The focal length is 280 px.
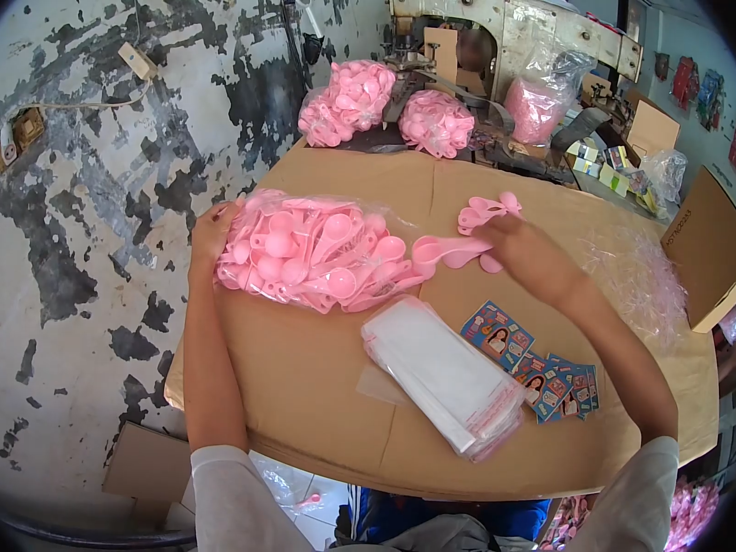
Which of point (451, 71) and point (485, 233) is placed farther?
point (451, 71)

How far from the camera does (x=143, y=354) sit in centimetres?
70.2

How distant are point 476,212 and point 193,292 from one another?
45.2 cm

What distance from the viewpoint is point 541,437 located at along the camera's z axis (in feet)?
0.820

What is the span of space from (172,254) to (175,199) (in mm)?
187

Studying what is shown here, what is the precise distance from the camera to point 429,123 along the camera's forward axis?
521 mm

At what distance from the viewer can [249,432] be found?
294 mm

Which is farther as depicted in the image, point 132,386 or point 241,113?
point 241,113

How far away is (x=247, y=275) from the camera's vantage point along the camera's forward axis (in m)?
0.368

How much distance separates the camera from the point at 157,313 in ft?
2.497

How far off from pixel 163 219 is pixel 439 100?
900 mm

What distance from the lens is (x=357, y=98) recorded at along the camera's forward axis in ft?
1.804

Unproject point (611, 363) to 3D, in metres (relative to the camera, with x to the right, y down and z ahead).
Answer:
(0.276, 0.099, 0.217)

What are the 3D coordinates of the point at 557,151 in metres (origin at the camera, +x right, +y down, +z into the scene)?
(0.451, -0.288, 0.508)

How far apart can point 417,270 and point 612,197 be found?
0.597m

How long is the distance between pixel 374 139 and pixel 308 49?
1.050 metres

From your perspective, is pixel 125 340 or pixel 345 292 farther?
pixel 125 340

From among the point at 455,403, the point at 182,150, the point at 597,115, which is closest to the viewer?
the point at 455,403

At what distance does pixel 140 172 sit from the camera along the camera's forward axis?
0.585 meters

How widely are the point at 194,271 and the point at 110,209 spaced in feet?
1.712

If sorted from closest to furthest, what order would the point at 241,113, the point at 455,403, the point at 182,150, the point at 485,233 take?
the point at 455,403
the point at 485,233
the point at 182,150
the point at 241,113

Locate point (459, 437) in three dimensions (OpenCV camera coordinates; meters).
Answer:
(0.098, 0.169, 0.250)

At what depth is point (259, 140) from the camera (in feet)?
3.551
